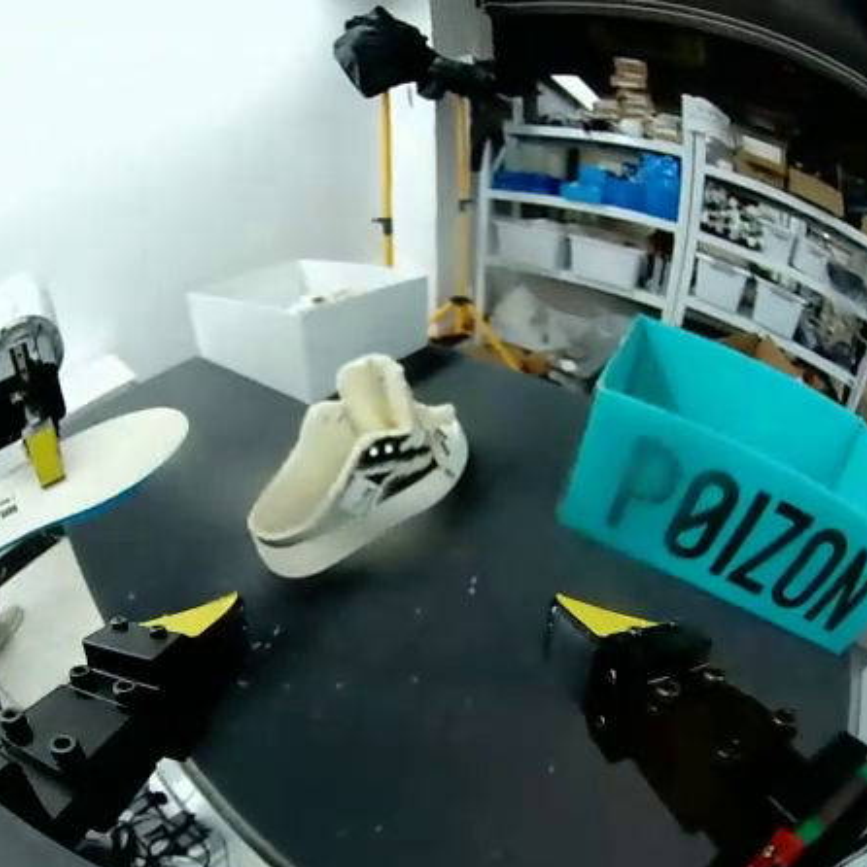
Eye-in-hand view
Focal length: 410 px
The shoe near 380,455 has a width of 12.5 centimetres.
